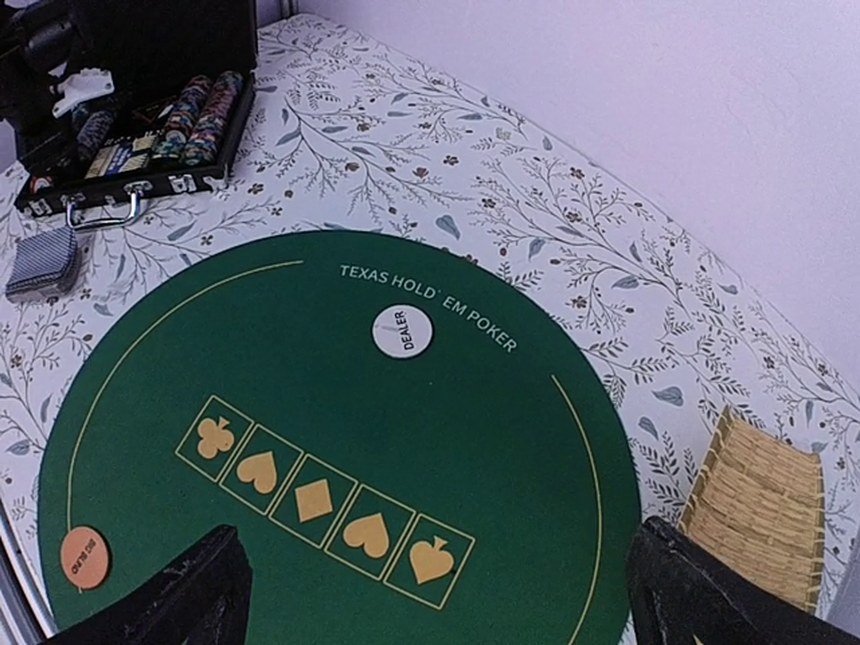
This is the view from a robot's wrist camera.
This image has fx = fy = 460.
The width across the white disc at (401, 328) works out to 47mm.
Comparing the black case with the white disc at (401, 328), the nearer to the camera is the white disc.
